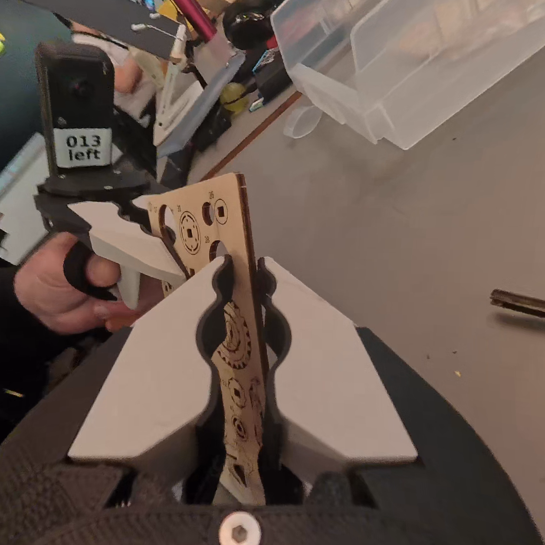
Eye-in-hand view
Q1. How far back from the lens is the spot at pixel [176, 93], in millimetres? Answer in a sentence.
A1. The distance from the camera to the spot at pixel [176, 93] is 1060 millimetres.

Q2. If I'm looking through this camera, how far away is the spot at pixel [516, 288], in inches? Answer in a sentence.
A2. The spot at pixel [516, 288] sits 7.1 inches from the camera.

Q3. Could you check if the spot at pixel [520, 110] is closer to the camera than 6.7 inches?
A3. nope

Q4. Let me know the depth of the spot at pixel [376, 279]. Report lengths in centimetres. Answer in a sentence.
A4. In this image, the depth of the spot at pixel [376, 279] is roughly 23.3 centimetres.

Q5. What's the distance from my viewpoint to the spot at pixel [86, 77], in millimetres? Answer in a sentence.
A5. In this image, the depth of the spot at pixel [86, 77] is roughly 223 millimetres.

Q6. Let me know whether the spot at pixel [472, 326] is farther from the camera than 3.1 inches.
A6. yep

